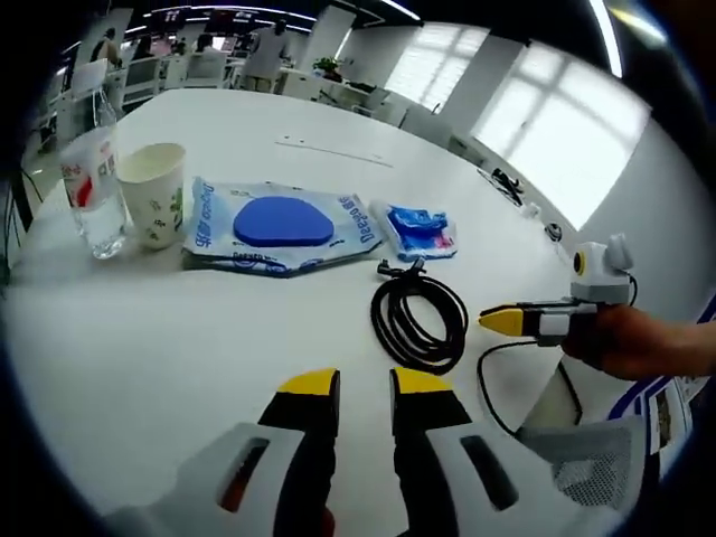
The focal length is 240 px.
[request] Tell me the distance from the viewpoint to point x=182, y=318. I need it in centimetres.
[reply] 13.7 cm.
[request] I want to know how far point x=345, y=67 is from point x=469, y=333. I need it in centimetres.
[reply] 639.6 cm.
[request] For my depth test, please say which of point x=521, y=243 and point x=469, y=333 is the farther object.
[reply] Point x=521, y=243.
